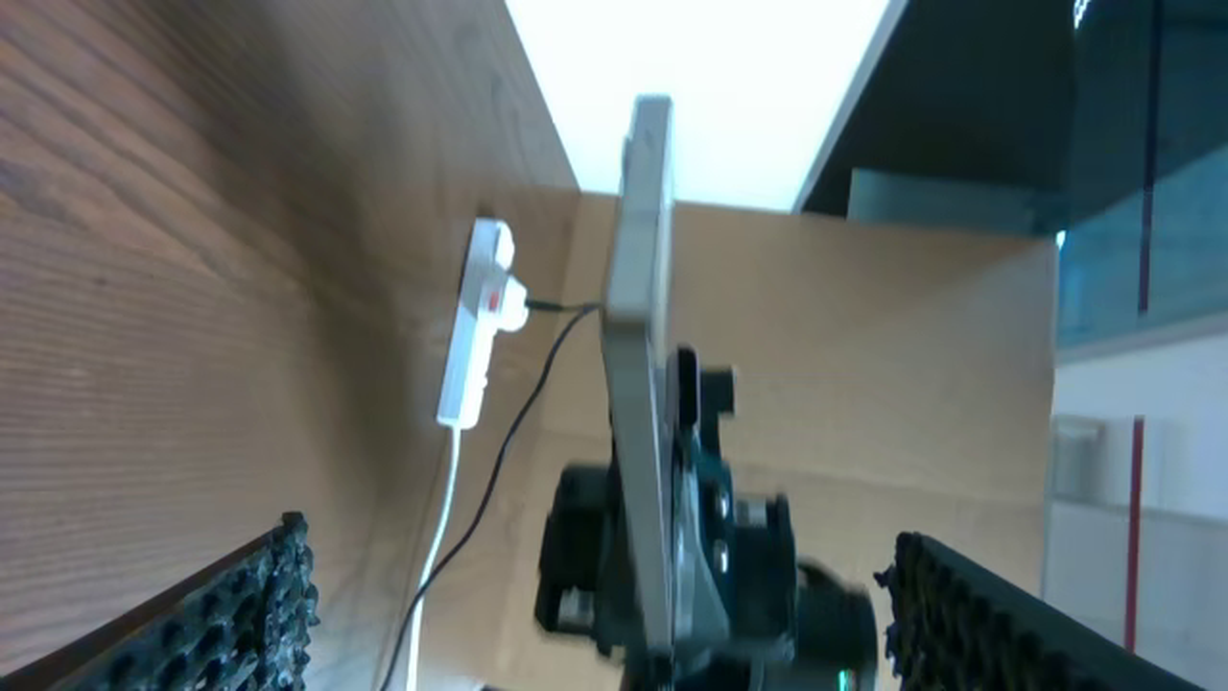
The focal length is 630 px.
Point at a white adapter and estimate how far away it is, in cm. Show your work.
Position in the image: (492, 309)
Edges: (470, 427), (508, 227)
Span in the image = sqrt((508 - 470)^2 + (427 - 227)^2) = 204 px
Actual span ≈ 20.5 cm
Depth = focal length * actual span / span in the image = 630 * 20.5 / 204 = 63.3 cm
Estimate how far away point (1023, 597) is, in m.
0.074
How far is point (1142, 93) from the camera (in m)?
2.077
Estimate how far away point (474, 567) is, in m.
0.770
